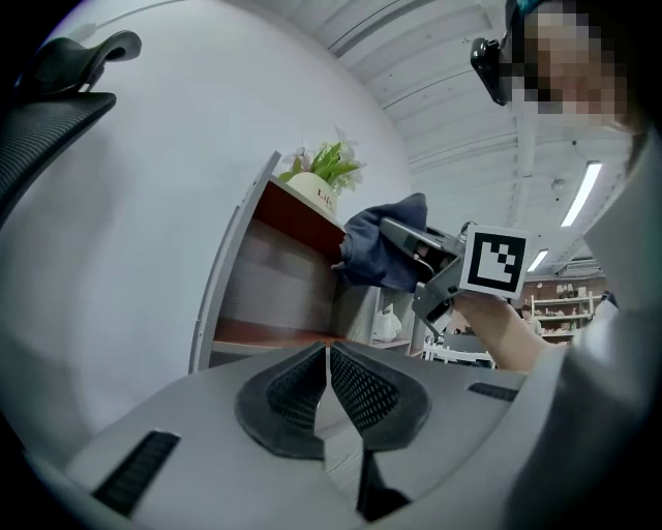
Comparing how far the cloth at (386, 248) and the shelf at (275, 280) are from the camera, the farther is the shelf.
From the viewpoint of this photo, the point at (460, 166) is 132.5 cm away.
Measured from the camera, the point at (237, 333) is 18.3 cm away.
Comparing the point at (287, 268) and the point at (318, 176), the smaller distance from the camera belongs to the point at (318, 176).
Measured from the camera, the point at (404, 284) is 20.9 cm away.
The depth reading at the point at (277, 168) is 31.9 cm.
